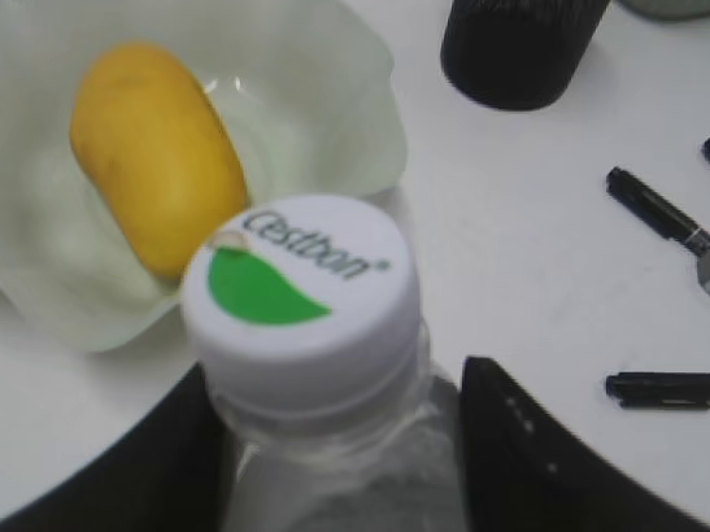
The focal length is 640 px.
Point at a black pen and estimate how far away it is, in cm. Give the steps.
Position in the image: (639, 389)
Opposite edges: (675, 408), (676, 374)
Size in pixels = sqrt((676 - 675)^2 + (408 - 374)^2) = 34 px
Physical size: about 1.4 cm
Distance from the camera = focal length * physical size / size in pixels = 640 * 1.4 / 34 = 26.4 cm
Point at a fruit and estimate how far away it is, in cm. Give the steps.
Position in the image: (152, 144)
Opposite edges: (100, 191), (218, 117)
Size in pixels = sqrt((218 - 100)^2 + (191 - 117)^2) = 139 px
Physical size: about 6.1 cm
Distance from the camera = focal length * physical size / size in pixels = 640 * 6.1 / 139 = 28.1 cm
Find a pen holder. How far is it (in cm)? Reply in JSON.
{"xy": [530, 1], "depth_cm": 30.8}
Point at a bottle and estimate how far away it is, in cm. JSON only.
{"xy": [301, 309], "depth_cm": 8.2}
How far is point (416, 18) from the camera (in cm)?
39.7
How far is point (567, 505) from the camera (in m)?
0.072
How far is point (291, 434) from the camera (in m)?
0.093
